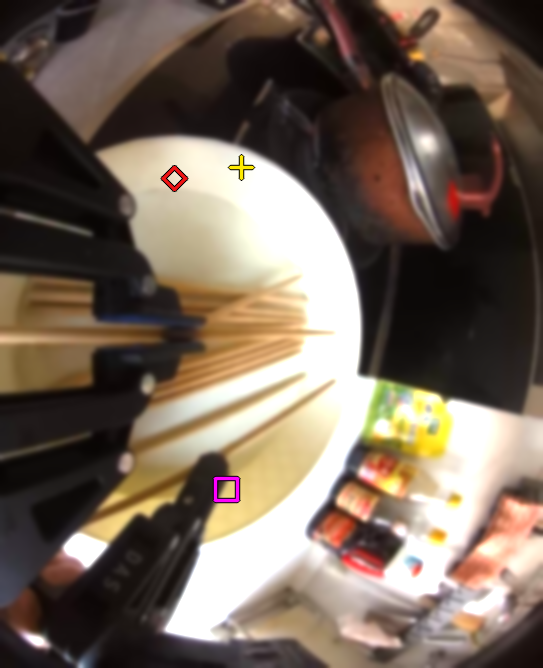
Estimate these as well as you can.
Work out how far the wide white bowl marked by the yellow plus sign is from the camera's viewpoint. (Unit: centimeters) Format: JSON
{"result_cm": 14.1}

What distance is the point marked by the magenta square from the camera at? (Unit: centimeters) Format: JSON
{"result_cm": 21.7}

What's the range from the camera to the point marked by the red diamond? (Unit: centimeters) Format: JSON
{"result_cm": 14.4}

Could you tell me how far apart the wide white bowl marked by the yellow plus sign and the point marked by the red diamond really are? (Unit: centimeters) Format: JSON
{"result_cm": 4.6}

